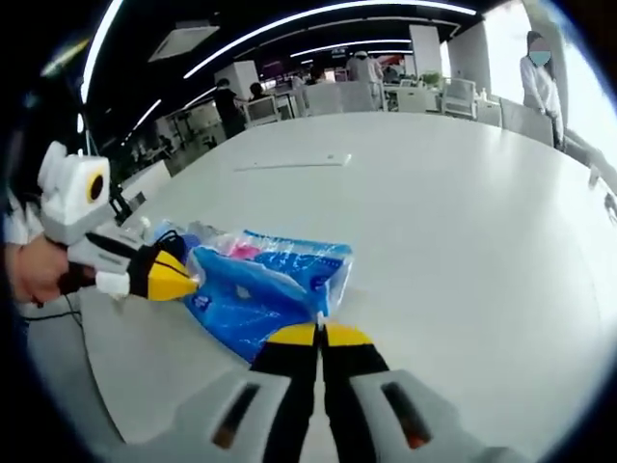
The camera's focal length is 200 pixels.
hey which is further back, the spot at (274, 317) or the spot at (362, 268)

the spot at (362, 268)

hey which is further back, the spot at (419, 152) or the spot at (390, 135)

the spot at (390, 135)

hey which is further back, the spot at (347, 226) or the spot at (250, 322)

the spot at (347, 226)

